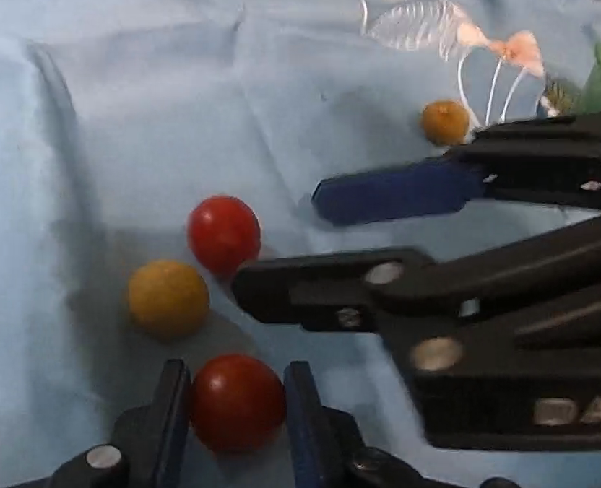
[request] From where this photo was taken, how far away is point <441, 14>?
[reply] approximately 11.0 in
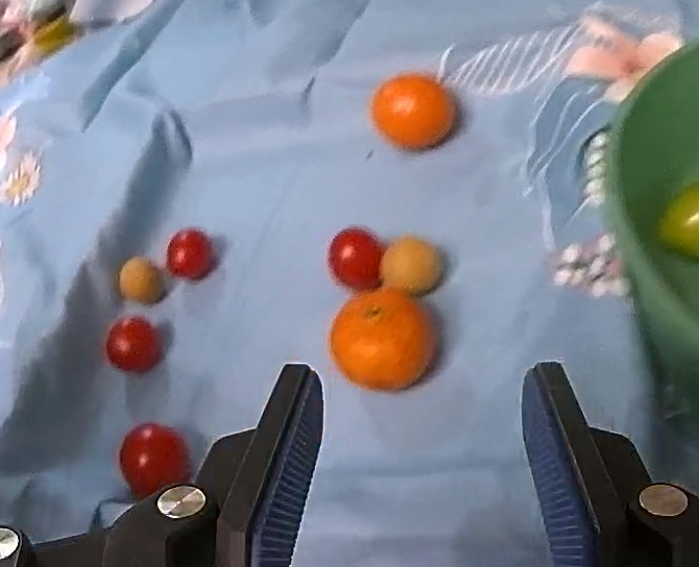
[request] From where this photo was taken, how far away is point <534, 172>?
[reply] approximately 12.1 in
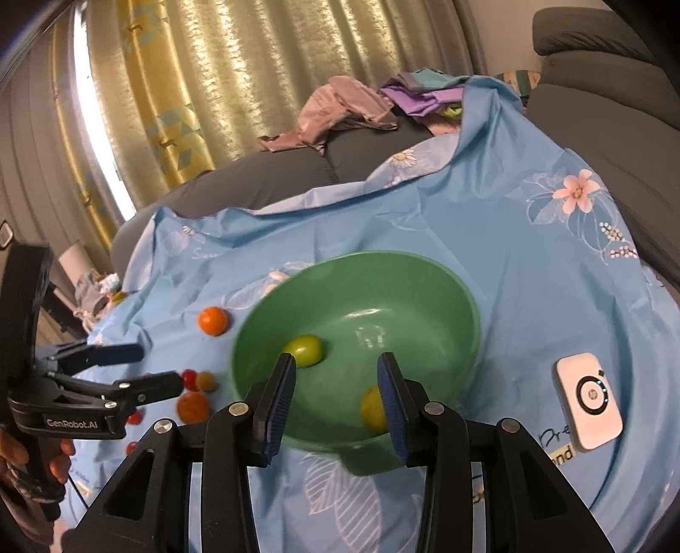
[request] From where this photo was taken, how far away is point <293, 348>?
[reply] approximately 10.4 in
